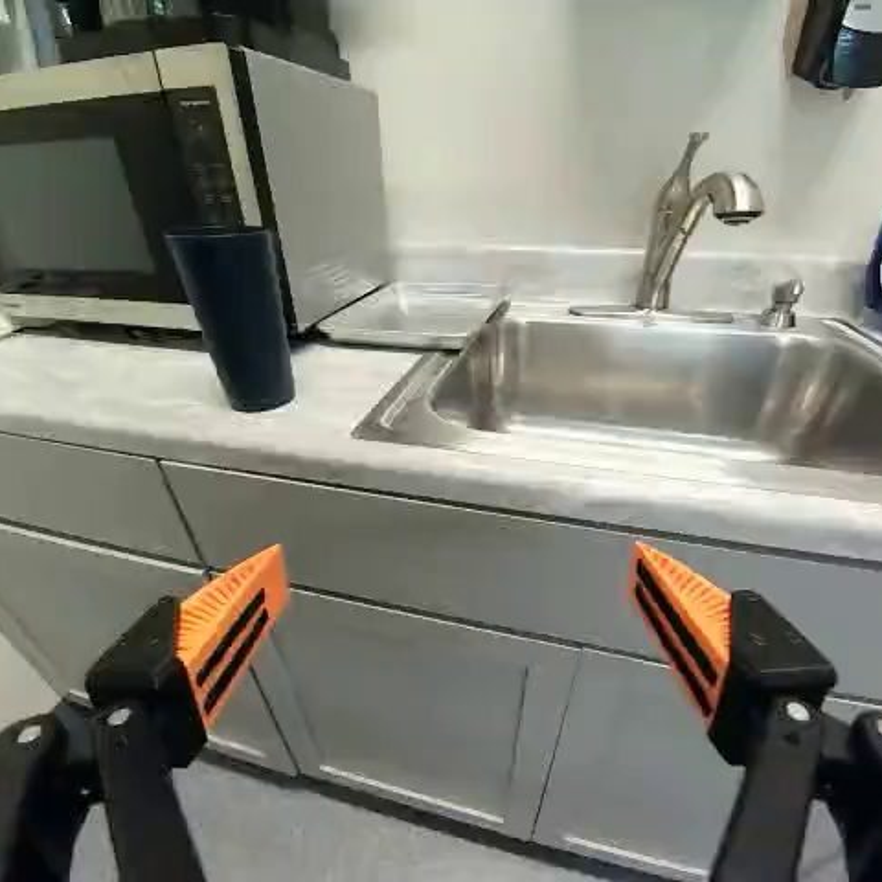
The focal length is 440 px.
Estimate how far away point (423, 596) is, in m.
0.47
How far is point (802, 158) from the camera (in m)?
0.67
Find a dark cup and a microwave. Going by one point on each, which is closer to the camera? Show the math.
Dark cup: at (226, 267), depth ≈ 38.0 cm
Microwave: at (72, 164), depth ≈ 51.4 cm
Depths: 38.0 < 51.4
Closer: dark cup
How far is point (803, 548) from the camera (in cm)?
32.9
